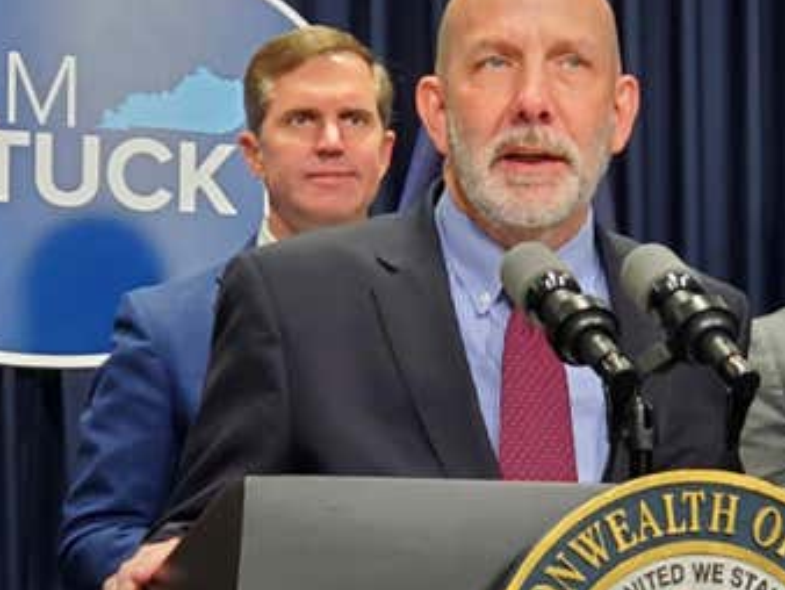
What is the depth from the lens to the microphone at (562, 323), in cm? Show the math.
Edge pixels: (509, 249), (635, 395)
Real size parallel to the image plane ≈ 13.4 cm
Apparent size = √((635 − 509)² + (395 − 249)²) = 193 px
Focal length ≈ 3510 px
Depth = focal length × real size / apparent size = 3510 × 13.4 / 193 = 243.7 cm
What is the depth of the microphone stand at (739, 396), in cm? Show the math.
Edge pixels: (729, 325), (730, 468)
Real size parallel to the image plane ≈ 10.0 cm
Apparent size = √((730 − 729)² + (468 − 325)²) = 143 px
Depth = focal length × real size / apparent size = 3510 × 10.0 / 143 = 245.5 cm
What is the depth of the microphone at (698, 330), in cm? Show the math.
Edge pixels: (632, 249), (750, 398)
Real size parallel to the image plane ≈ 13.4 cm
Apparent size = √((750 − 632)² + (398 − 249)²) = 190 px
Depth = focal length × real size / apparent size = 3510 × 13.4 / 190 = 247.5 cm
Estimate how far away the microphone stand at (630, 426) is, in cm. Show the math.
Edge pixels: (627, 373), (639, 477)
Real size parallel to the image plane ≈ 7.2 cm
Apparent size = √((639 − 627)² + (477 − 373)²) = 105 px
Depth = focal length × real size / apparent size = 3510 × 7.2 / 105 = 240.7 cm
